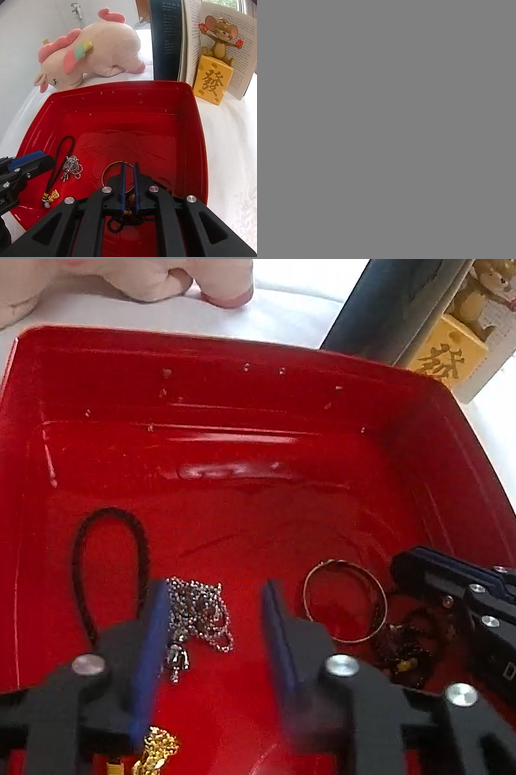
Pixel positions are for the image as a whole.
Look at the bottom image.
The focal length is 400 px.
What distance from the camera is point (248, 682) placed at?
0.561 feet

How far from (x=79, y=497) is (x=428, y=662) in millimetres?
206

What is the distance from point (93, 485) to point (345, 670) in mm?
156

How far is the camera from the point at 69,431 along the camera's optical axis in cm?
19.7

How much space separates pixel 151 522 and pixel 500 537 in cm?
19.3

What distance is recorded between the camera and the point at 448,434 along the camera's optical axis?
0.232 m

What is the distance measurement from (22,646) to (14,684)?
1.8cm

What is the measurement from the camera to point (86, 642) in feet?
0.503

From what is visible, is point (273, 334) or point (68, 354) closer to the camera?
point (68, 354)

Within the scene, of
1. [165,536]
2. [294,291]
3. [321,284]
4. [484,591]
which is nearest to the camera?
[484,591]

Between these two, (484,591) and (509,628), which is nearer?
(509,628)

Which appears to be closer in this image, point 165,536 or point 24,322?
point 165,536

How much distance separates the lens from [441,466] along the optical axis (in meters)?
0.240

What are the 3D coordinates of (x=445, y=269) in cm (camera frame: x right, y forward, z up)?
(12.5, 20.1, 15.4)

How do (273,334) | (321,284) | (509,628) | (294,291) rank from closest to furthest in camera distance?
(509,628) < (273,334) < (294,291) < (321,284)

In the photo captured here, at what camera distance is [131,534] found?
0.185 m

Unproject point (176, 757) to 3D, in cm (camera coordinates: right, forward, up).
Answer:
(-3.1, 14.3, -10.1)

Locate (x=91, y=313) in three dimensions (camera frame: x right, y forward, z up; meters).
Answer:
(-0.120, 0.249, 0.150)

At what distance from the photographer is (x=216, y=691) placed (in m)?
0.164

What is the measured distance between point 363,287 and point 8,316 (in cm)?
24.2

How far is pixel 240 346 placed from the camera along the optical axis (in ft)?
0.604

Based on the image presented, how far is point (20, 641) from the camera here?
0.462 feet
